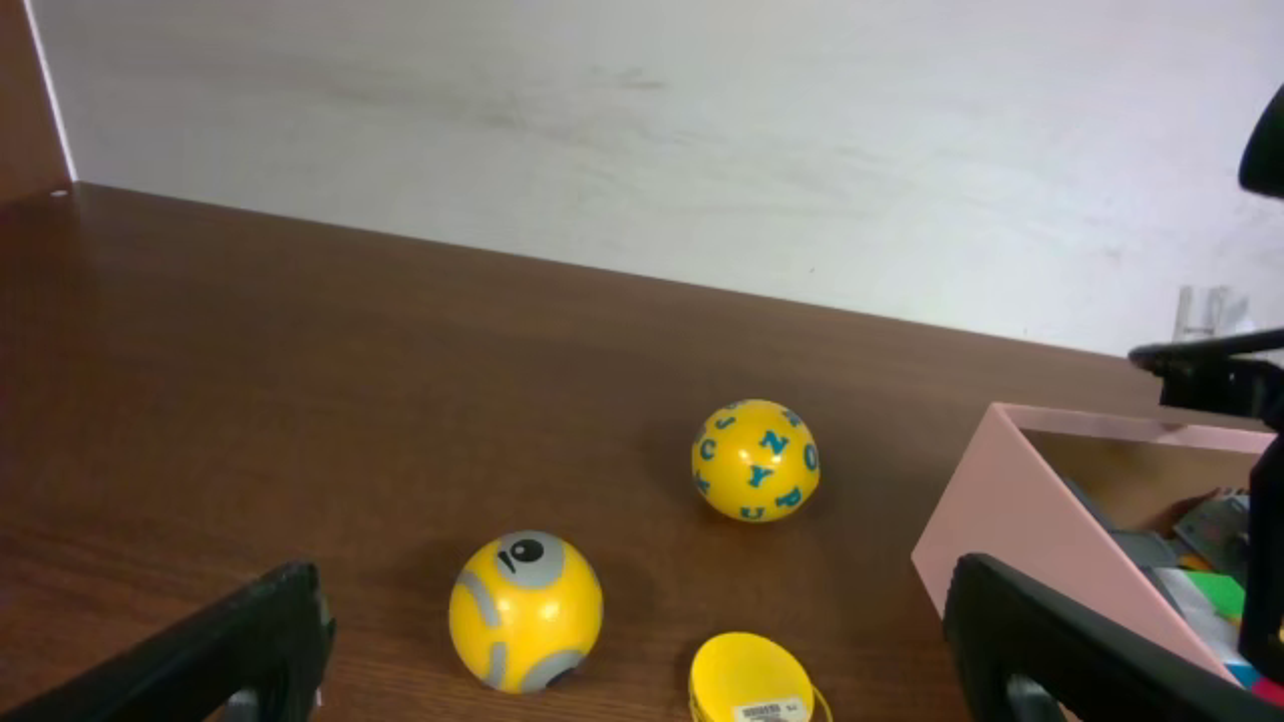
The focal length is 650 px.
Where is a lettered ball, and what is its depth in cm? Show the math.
Pixel: (755, 458)
Endpoints: (693, 460), (817, 460)
Size in the image = 817 - 693 = 124 px
Real size ≈ 6.3 cm
Distance from the camera = focal length · real size / size in the image = 650 · 6.3 / 124 = 33.0 cm
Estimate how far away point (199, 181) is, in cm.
60.3
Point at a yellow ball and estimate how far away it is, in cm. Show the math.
Pixel: (528, 590)
Endpoints: (460, 653), (589, 567)
Size in the image = √((589 - 460)² + (653 - 567)²) = 155 px
Real size ≈ 5.5 cm
Distance from the camera = focal length · real size / size in the image = 650 · 5.5 / 155 = 23.1 cm
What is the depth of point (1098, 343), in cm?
62.8
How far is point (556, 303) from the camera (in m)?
0.547
